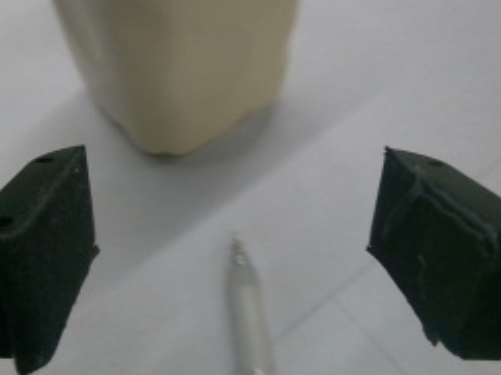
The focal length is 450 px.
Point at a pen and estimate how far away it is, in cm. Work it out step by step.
Position in the image: (252, 353)
Endpoints: (236, 355), (271, 350)
Span in pixels = √((271 − 236)² + (355 − 350)²) = 35 px
Real span ≈ 1.3 cm
Distance from the camera = focal length × real span ÷ span in pixels = 450 × 1.3 ÷ 35 = 16.7 cm
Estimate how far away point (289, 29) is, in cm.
19.4
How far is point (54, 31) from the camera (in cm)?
25.3
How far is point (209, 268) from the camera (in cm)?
18.0
